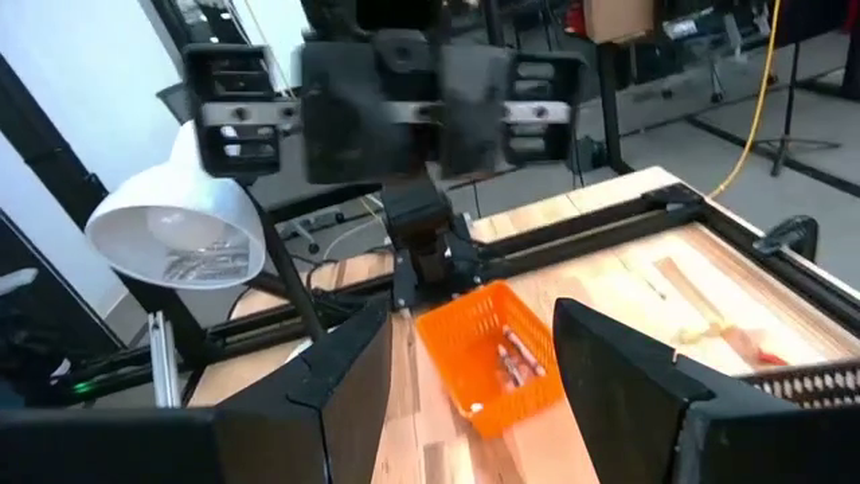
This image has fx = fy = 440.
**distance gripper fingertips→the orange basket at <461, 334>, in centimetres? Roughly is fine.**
That's about 41 centimetres.

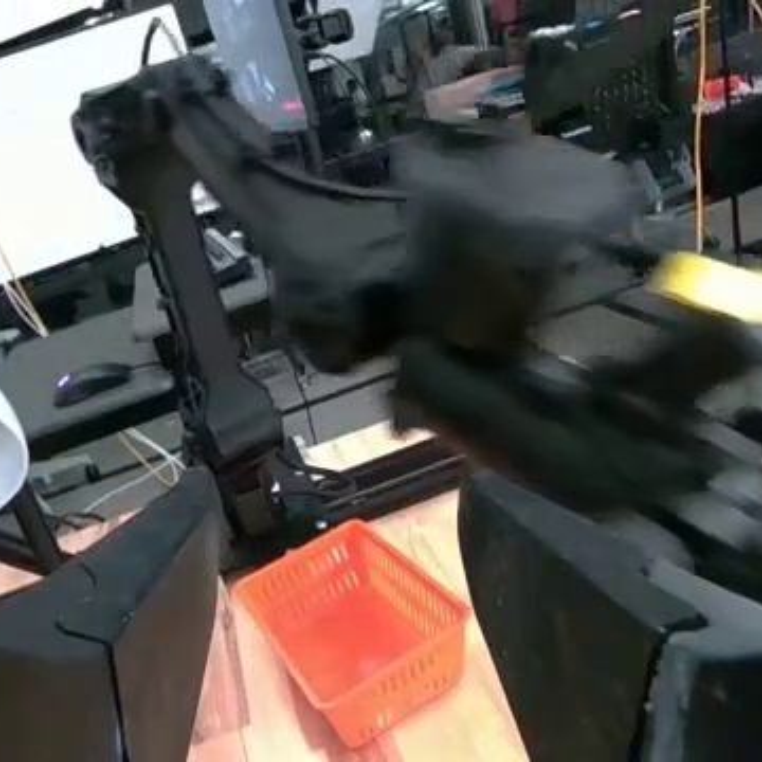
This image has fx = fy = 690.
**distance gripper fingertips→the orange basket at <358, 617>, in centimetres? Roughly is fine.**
That's about 45 centimetres.

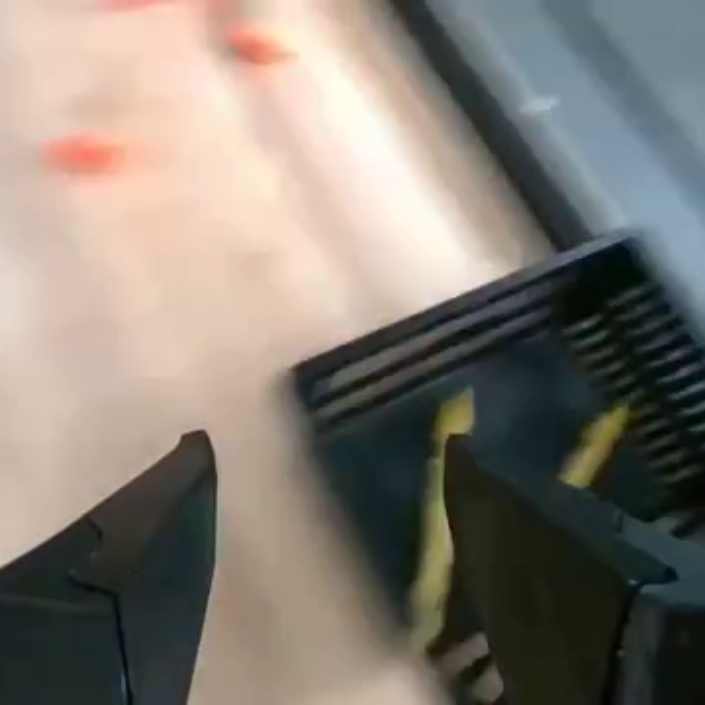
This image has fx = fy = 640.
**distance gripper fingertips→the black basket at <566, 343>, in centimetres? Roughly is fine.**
That's about 20 centimetres.

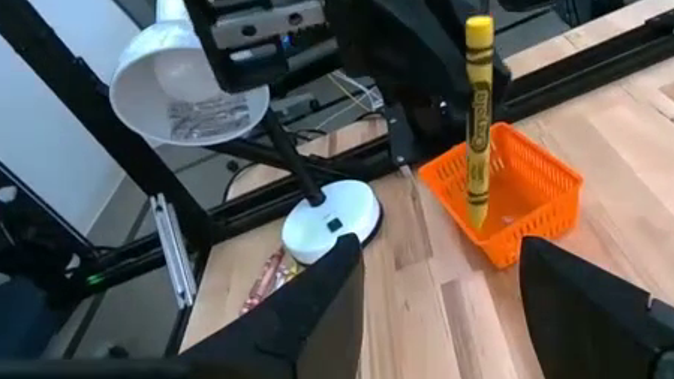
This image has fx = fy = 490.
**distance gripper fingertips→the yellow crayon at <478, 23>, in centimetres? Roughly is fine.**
That's about 8 centimetres.

